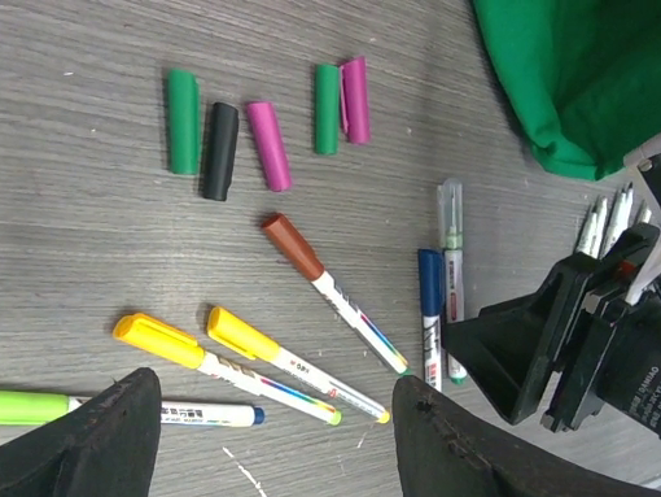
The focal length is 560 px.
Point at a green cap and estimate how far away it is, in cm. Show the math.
Location: (327, 74)
Edges: (327, 65), (327, 153)
Size in pixels = 153 - 65 = 88 px
Physical size ~ 4.1 cm
Distance = focal length * physical size / size in pixels = 560 * 4.1 / 88 = 26.1 cm
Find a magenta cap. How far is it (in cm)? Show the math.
Location: (262, 113)
Edges: (258, 102), (282, 191)
Size in pixels = sqrt((282 - 258)**2 + (191 - 102)**2) = 92 px
Physical size ~ 4.1 cm
Distance = focal length * physical size / size in pixels = 560 * 4.1 / 92 = 25.0 cm
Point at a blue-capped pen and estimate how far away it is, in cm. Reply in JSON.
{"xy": [430, 260], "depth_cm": 33.8}
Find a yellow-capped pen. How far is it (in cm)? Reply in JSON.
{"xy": [228, 330], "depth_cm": 26.4}
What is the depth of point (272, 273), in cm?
28.4
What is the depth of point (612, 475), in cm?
57.7
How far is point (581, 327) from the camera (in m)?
0.265
